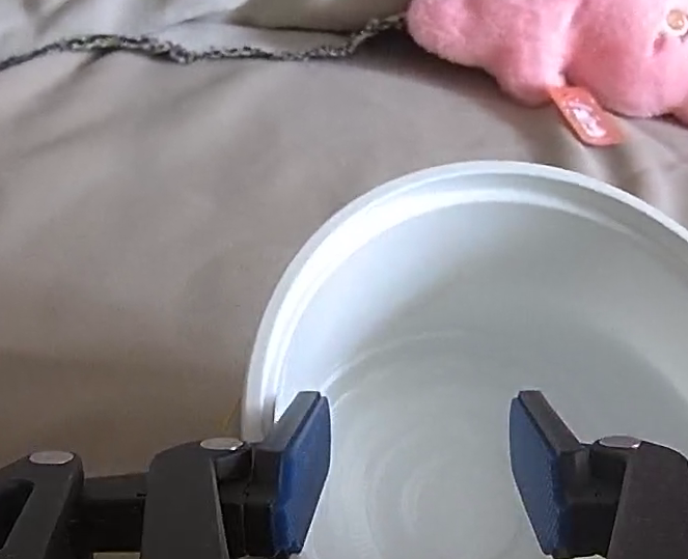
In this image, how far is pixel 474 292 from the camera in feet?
0.687

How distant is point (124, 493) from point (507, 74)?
1.390 ft

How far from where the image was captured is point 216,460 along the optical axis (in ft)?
0.336

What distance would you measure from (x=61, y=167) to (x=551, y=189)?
10.69 inches

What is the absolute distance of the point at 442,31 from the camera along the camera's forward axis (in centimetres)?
46.1

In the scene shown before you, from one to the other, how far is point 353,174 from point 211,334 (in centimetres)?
12.8

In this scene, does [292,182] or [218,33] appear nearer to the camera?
[292,182]

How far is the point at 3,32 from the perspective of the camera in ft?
1.445

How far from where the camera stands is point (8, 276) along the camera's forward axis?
12.71 inches

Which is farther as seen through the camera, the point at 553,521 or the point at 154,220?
the point at 154,220

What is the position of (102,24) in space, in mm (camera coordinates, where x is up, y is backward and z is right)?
(158, -456, -155)

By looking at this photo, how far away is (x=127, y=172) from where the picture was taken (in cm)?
38.1

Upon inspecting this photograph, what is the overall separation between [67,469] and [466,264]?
0.132 m

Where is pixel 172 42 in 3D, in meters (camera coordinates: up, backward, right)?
(0.150, -0.472, -0.111)

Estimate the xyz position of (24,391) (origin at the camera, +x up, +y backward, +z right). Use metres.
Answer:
(-0.045, -0.285, -0.125)

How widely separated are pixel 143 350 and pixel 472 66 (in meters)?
0.289

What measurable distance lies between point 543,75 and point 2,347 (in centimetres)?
35.2

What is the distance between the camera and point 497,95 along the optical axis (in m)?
0.482

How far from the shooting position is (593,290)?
0.207m

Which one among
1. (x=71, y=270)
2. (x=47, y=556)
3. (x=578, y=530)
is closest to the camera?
(x=47, y=556)

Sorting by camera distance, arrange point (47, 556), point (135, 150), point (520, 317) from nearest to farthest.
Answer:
point (47, 556) < point (520, 317) < point (135, 150)

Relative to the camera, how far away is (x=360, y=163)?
0.410m

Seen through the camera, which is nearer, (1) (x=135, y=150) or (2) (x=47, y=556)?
(2) (x=47, y=556)
